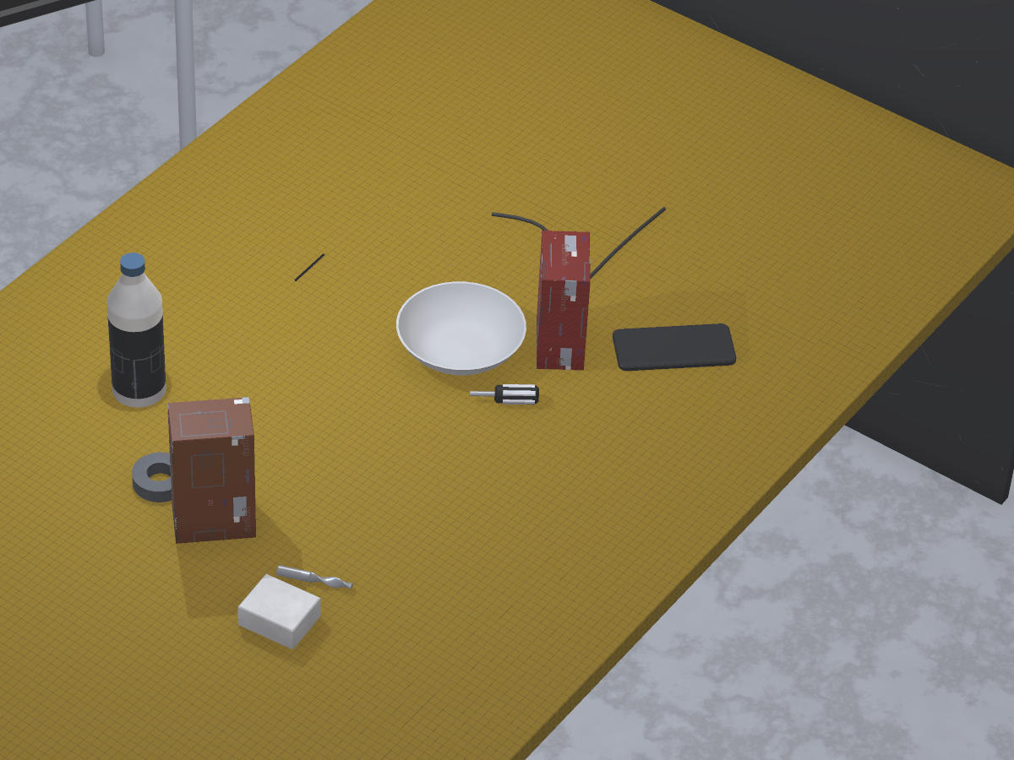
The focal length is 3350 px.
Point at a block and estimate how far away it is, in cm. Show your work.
Position in the image: (279, 611)
Edges: (247, 596), (311, 626)
Size in the image = sqrt((311 - 247)**2 + (626 - 596)**2) = 71 px
Physical size ~ 8.4 cm
Distance = focal length * physical size / size in the image = 3350 * 8.4 / 71 = 396.3 cm
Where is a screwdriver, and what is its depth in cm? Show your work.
Position in the image: (512, 393)
Edges: (470, 394), (538, 394)
Size in the image = 538 - 470 = 68 px
Physical size ~ 8.7 cm
Distance = focal length * physical size / size in the image = 3350 * 8.7 / 68 = 428.6 cm
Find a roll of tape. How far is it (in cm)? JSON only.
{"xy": [149, 485], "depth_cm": 409.1}
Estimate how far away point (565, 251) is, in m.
4.23
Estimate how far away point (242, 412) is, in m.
3.97
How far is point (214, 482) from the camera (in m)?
3.98
